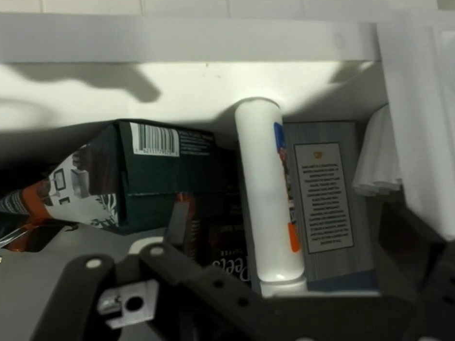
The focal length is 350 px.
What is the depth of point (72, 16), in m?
0.126
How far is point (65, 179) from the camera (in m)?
0.211
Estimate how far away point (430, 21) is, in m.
0.148
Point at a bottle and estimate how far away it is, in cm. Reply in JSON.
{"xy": [270, 196], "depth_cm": 19.3}
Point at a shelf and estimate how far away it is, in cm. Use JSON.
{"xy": [198, 87], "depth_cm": 16.6}
